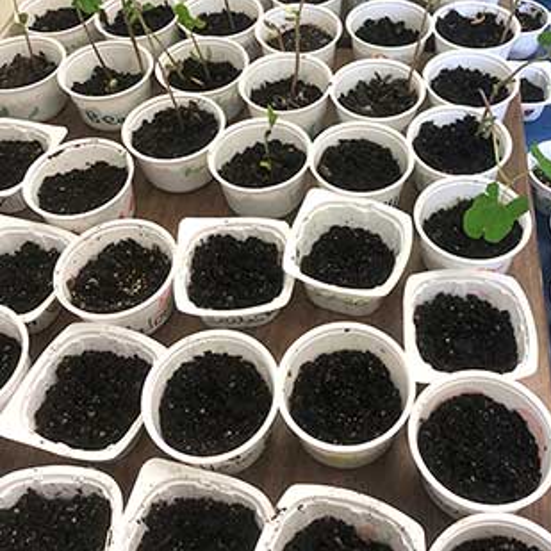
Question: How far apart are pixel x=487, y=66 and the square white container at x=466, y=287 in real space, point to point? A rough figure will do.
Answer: 27 cm

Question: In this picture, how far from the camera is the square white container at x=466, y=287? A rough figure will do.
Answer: 67 cm

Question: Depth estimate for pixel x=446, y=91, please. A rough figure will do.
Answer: 83 cm

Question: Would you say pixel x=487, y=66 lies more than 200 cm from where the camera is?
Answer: no

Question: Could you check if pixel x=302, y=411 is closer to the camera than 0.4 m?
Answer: no

